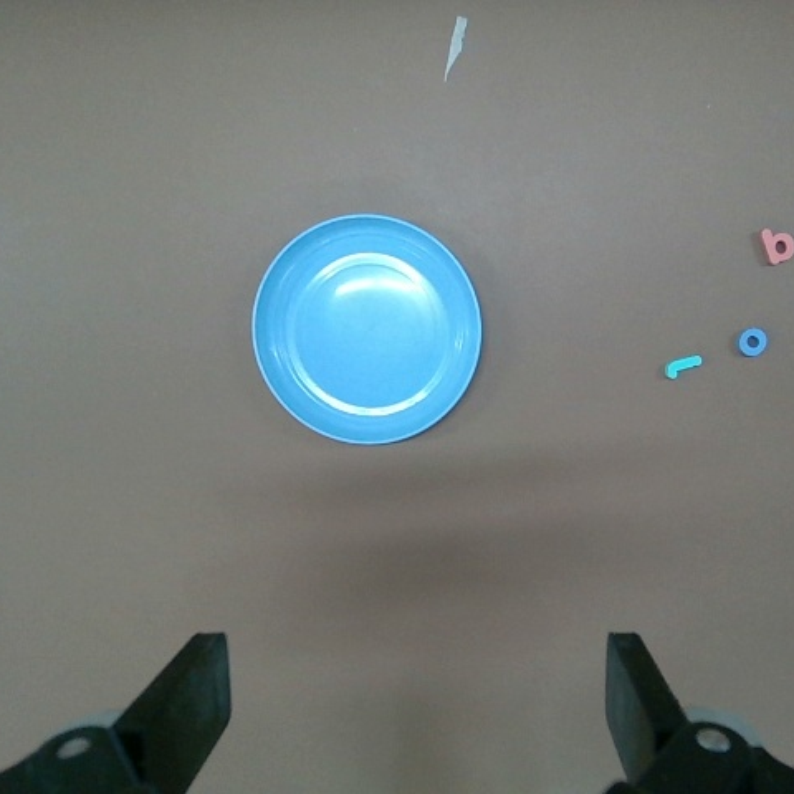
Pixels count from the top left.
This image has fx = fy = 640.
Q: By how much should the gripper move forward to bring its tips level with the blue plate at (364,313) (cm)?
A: 41.7 centimeters
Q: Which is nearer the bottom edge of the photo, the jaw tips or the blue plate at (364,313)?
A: The jaw tips
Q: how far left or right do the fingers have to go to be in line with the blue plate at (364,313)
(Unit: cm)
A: Left: 7.5 centimeters
